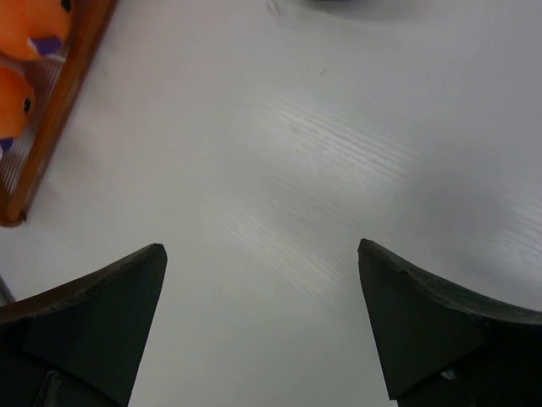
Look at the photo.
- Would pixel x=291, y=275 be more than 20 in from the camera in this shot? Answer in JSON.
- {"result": false}
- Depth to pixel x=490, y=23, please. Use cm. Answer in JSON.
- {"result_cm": 21.3}
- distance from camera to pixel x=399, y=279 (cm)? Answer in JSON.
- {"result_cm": 10.1}
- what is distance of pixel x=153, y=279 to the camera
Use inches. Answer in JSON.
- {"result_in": 5.2}
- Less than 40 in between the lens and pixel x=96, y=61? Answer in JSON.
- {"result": true}
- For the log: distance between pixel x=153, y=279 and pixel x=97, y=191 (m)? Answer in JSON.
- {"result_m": 0.345}
